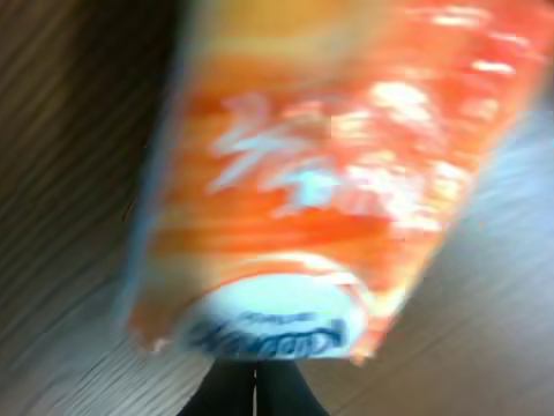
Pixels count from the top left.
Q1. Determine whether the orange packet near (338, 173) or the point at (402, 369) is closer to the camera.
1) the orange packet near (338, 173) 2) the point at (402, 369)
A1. 1) the orange packet near (338, 173)

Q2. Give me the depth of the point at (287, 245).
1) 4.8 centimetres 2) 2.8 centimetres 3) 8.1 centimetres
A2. 3) 8.1 centimetres

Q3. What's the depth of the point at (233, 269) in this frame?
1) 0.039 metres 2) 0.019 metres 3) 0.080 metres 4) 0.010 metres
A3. 3) 0.080 metres

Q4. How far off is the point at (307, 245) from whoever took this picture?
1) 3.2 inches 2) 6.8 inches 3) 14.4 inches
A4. 1) 3.2 inches

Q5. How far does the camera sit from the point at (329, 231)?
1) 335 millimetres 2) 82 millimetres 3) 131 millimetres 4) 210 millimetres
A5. 2) 82 millimetres

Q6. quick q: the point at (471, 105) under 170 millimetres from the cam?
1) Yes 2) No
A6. 1) Yes

